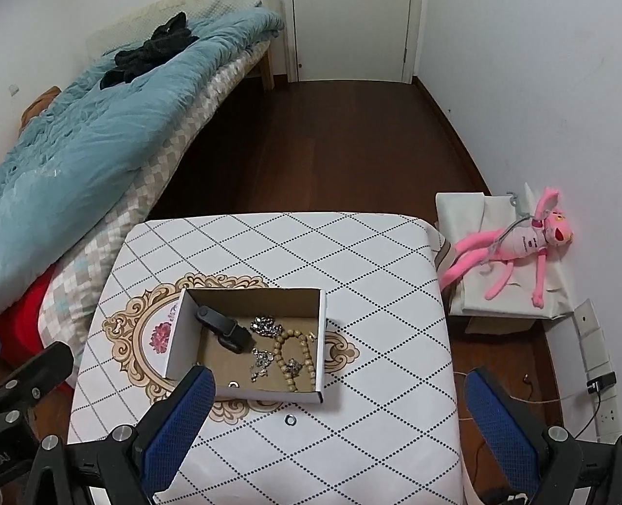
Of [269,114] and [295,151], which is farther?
[269,114]

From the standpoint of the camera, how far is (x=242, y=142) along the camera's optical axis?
1.52 m

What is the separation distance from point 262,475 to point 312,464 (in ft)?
0.20

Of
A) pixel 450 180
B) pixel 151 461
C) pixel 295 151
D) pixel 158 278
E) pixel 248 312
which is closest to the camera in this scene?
pixel 151 461

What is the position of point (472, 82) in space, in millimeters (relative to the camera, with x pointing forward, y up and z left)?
(1073, 806, -707)

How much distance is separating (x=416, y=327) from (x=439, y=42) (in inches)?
70.67

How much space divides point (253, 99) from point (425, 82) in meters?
1.19

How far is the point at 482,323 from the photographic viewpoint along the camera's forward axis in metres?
0.69

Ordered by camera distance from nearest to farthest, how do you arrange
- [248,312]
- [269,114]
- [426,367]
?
1. [426,367]
2. [248,312]
3. [269,114]

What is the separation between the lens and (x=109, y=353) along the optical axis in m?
0.38

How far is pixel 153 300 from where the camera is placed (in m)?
0.43

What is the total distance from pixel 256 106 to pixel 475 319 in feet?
5.87

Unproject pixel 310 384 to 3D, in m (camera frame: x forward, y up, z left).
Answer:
(0.339, -0.158, 0.002)

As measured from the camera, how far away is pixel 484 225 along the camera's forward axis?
0.80 metres

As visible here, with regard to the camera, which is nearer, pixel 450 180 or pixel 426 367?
pixel 426 367

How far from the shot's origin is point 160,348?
0.38m

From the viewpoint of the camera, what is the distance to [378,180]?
1.26m

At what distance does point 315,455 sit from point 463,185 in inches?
50.63

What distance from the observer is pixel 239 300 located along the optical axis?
1.208ft

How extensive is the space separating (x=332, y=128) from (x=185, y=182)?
0.82 meters

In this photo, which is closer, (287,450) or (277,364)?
(287,450)

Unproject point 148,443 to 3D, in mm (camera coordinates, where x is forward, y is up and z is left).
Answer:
(61, -50, 46)

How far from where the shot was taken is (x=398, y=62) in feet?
6.08
